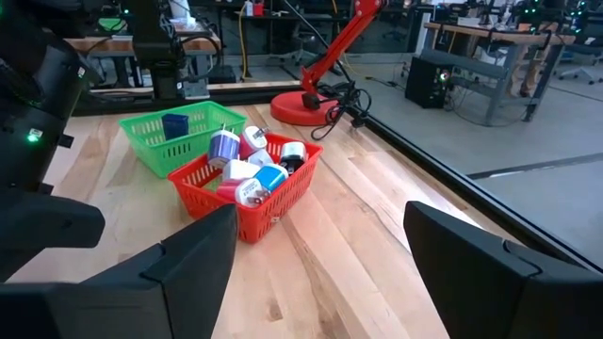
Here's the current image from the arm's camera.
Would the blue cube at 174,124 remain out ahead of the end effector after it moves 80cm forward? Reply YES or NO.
NO
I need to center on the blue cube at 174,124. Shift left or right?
left
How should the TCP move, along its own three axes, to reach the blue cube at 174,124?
19.1cm left; 3.8cm down; 33.3cm forward
